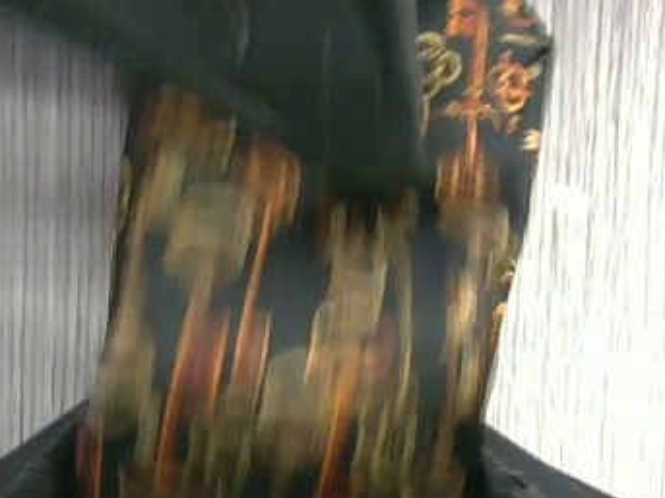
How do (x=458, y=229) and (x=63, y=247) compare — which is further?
(x=63, y=247)

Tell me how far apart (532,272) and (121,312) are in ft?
0.268

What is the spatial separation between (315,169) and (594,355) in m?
0.072

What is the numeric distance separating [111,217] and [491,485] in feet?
0.287

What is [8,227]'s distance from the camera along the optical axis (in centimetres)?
14.8

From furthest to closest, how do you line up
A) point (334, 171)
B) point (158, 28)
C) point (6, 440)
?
point (6, 440) → point (334, 171) → point (158, 28)

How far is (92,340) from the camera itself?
0.147m

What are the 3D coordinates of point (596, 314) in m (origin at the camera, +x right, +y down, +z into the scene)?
(0.053, 0.014, 0.155)

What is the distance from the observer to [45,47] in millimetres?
151

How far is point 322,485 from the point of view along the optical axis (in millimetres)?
118

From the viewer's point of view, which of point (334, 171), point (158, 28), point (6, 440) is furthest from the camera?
point (6, 440)

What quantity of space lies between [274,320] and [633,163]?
0.083 metres

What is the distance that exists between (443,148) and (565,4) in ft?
0.170

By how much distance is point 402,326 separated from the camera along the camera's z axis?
122 mm

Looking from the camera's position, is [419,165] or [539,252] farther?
[539,252]

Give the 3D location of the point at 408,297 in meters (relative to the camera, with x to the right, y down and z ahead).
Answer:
(0.012, 0.008, 0.123)

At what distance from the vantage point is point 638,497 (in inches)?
6.05

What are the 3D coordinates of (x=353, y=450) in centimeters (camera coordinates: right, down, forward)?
(0.3, 3.2, 11.8)

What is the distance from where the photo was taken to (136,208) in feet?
0.406

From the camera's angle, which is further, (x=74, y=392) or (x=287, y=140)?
(x=74, y=392)

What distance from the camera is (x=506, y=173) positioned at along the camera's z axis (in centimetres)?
13.1

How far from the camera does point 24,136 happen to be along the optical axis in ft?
0.490

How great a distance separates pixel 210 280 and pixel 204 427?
0.023m
